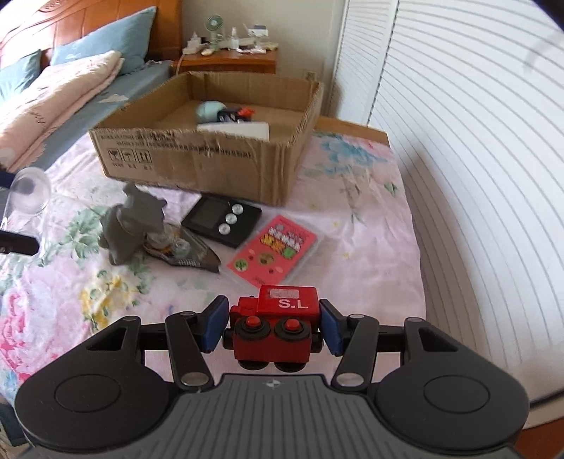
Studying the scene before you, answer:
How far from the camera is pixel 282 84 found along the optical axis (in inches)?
15.07

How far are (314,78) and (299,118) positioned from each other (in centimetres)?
120.4

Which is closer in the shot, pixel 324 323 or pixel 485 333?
pixel 324 323

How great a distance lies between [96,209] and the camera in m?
0.261

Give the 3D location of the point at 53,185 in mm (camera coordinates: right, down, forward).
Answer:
(-336, -87, 290)

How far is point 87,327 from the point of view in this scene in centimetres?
17.8

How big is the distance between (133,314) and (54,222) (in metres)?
0.191

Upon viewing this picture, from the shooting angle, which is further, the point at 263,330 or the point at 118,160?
the point at 118,160

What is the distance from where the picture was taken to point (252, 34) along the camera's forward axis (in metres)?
0.937

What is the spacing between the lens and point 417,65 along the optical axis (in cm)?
40.2

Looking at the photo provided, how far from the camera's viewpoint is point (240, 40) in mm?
1048

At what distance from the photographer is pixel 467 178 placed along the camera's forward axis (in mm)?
310

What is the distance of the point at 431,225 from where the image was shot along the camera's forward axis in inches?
16.32

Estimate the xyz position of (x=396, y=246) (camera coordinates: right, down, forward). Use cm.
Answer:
(12.5, 0.4, 24.7)

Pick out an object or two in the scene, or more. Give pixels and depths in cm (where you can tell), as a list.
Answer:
- clear plastic packet (183,251)
- red toy train (277,328): 11.0 cm
- bedspread (370,226): 26.2 cm

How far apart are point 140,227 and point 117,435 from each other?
0.600 feet

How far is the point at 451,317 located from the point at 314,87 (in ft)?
1.408

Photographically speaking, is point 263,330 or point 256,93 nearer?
point 263,330
